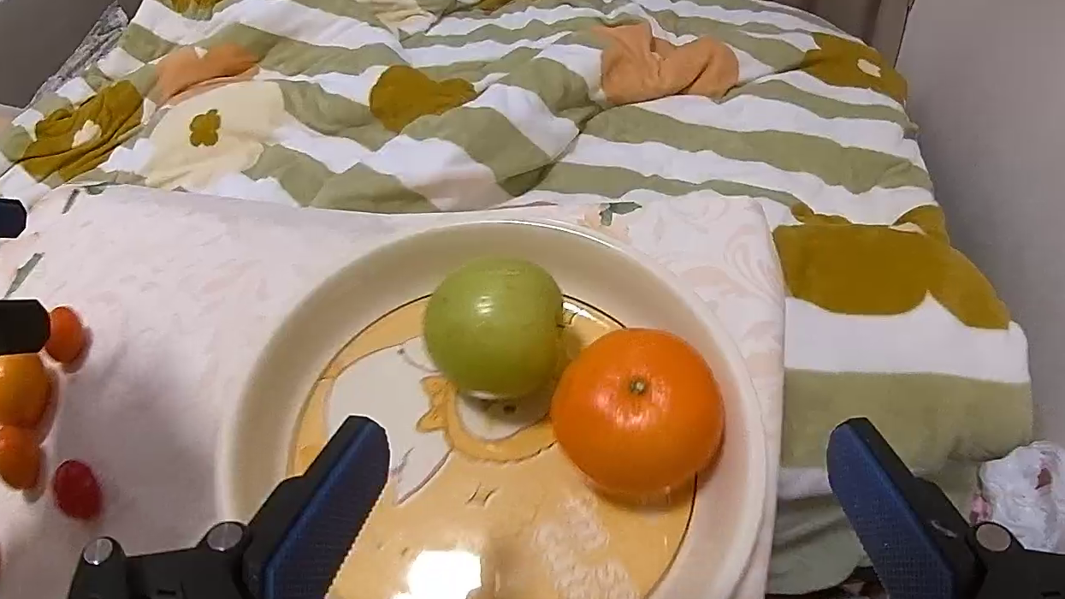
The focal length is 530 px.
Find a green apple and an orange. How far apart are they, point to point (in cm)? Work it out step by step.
Green apple: at (494, 328), depth ≈ 17.7 cm
Orange: at (638, 411), depth ≈ 15.7 cm
Difference in the image plane ≈ 5.3 cm
Depth difference = 17.7 - 15.7 = 2.0 cm
Distance = √(difference in the image plane² + depth difference²) = √(5.3² + 2.0²) = 5.7 cm
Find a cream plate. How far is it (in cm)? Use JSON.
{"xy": [262, 376], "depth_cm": 17.7}
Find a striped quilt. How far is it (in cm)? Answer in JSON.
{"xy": [518, 103], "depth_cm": 58.9}
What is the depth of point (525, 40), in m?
0.795
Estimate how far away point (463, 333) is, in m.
0.179
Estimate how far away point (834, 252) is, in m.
0.417
